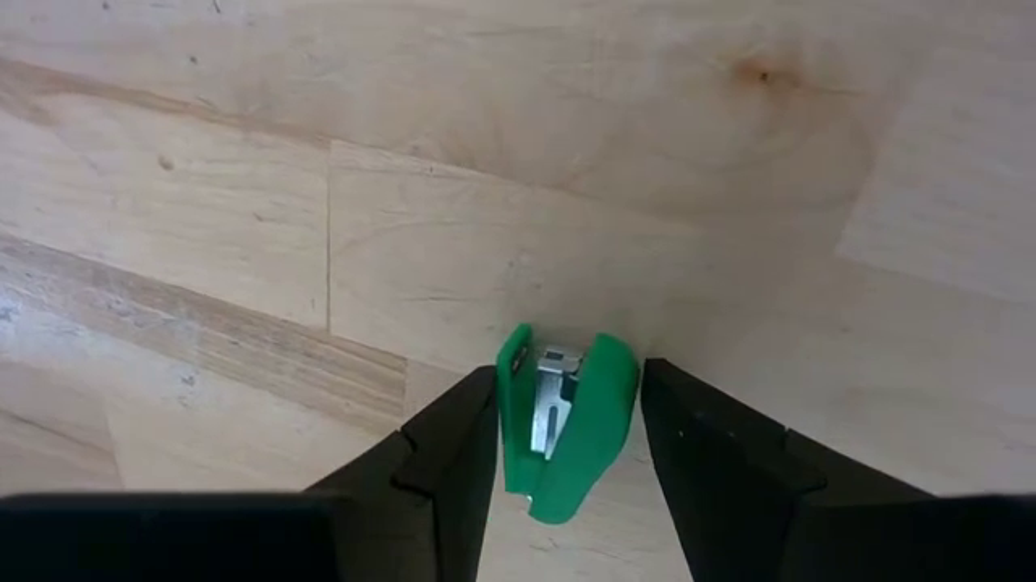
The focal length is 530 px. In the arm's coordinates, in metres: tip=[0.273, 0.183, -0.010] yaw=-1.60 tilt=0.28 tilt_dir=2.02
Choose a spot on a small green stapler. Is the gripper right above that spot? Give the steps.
Small green stapler: pixel (562, 424)
Where the gripper would land: (570, 383)
Offset right in the image ≈ 0.001 m
Offset up in the image ≈ 0.003 m
Image right, in the arm's axes = (cos(yaw), sin(yaw)) = (cos(-1.60), sin(-1.60)) = (-0.029, -1.000)
Image up, in the arm's axes = (-sin(yaw), cos(yaw)) = (1.000, -0.029)
Move = offset right · image right + offset up · image up = 0.001 · (-0.029, -1.000) + 0.003 · (1.000, -0.029) = (0.003, -0.001) m
Goal = tip + move = (0.273, 0.183) + (0.003, -0.001) = (0.276, 0.182) m
Distance to move = √(0.003² + (-0.001)²) = 0.003 m
Lined up (within 0.02 m)? 0.003 < 0.02, so yes
